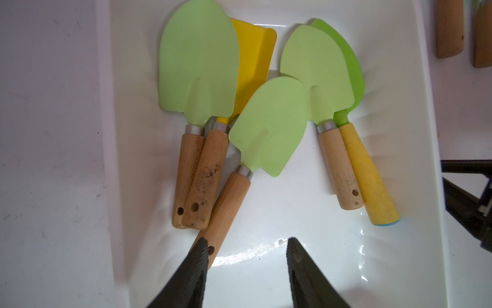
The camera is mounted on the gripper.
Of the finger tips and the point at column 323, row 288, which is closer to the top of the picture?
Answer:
the finger tips
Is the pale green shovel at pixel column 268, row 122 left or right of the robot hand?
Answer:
right
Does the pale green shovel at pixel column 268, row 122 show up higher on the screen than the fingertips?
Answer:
yes
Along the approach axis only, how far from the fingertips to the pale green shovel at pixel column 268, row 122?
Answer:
10.8 cm
